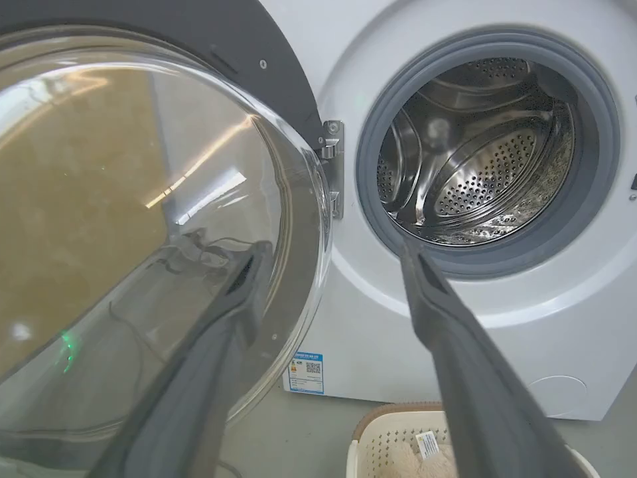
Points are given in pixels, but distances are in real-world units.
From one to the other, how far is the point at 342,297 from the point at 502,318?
0.841 ft

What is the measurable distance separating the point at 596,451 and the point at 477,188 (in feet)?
1.83

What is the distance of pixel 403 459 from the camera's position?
0.44 m

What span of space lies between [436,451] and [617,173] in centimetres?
44.7

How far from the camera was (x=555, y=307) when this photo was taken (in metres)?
0.47

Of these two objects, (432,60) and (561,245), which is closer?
(432,60)

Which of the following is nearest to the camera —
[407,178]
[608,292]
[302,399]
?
[608,292]

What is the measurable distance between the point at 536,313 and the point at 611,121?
0.940 ft

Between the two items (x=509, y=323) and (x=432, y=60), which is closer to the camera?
(x=432, y=60)

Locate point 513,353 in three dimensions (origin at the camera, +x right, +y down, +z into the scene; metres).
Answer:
(0.318, 0.188, 0.508)

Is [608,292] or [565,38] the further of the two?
[608,292]

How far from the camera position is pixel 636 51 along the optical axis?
1.040 feet

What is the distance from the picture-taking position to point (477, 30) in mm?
350

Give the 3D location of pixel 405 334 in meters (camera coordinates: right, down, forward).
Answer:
(0.141, 0.159, 0.531)

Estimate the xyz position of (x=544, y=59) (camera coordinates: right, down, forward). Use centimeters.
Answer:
(25.9, -20.7, 34.2)

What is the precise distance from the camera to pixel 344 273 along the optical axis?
505 millimetres

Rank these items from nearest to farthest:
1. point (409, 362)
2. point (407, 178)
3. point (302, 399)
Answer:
point (409, 362) < point (302, 399) < point (407, 178)

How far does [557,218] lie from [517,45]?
0.811 ft

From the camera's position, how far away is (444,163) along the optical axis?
0.77 meters

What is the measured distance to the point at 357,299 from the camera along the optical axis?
0.52 m

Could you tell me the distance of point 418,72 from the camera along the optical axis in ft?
1.24

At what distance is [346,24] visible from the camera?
35.8 centimetres

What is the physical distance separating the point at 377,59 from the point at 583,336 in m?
0.51
